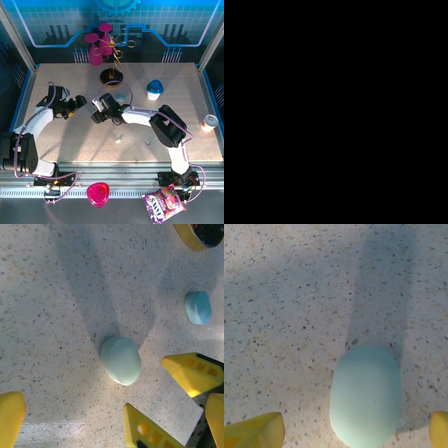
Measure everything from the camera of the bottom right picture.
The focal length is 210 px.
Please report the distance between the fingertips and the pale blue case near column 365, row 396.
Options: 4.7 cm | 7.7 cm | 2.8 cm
2.8 cm
